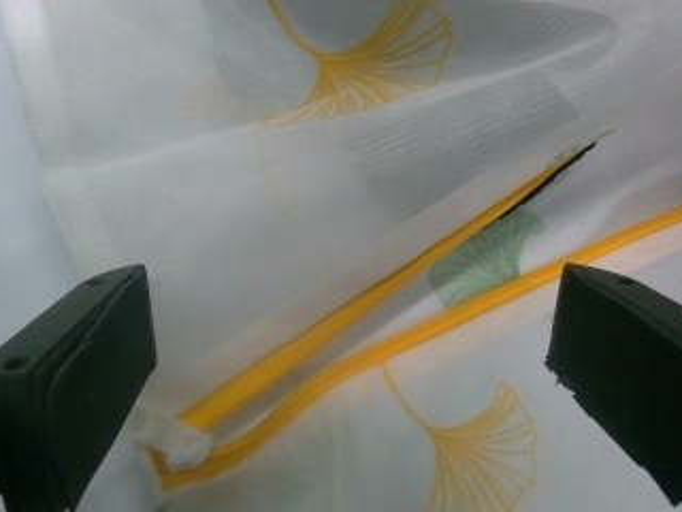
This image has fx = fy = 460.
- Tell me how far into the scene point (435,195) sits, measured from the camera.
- 17.2 centimeters
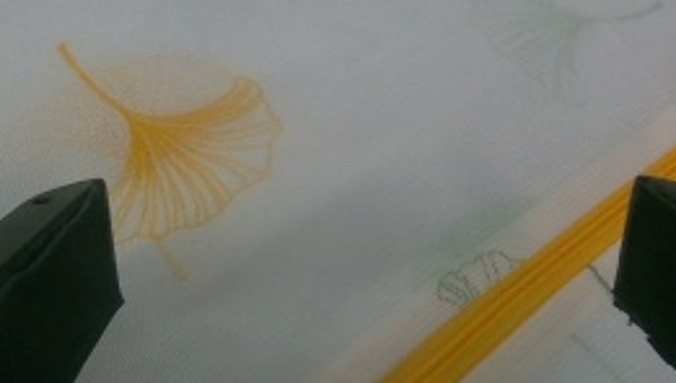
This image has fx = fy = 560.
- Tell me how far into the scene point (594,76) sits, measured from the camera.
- 17.8 centimeters
